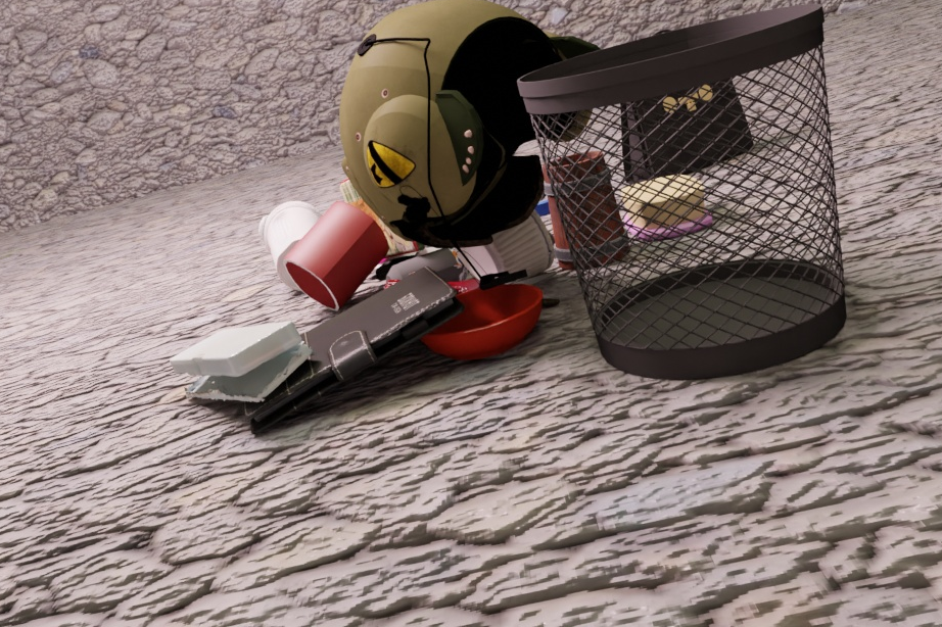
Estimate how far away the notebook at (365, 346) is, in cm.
85.2
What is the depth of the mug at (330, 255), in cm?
110.6
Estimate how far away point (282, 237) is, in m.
1.26
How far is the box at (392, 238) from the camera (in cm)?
112.7
